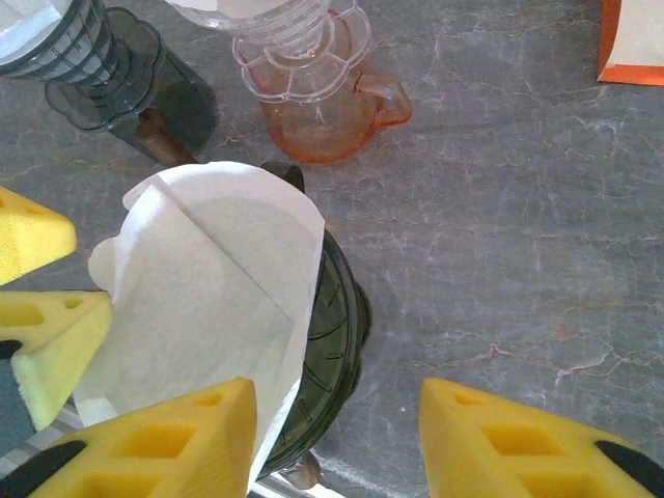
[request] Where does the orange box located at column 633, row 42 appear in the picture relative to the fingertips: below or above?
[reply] above
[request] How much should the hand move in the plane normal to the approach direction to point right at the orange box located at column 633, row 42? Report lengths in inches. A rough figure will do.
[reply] 8 to the right; 3 up
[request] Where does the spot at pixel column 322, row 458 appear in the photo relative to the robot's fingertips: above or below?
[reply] below
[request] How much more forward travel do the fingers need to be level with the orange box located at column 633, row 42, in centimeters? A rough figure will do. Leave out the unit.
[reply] 25
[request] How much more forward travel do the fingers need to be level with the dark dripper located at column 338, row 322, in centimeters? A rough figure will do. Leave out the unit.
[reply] 4
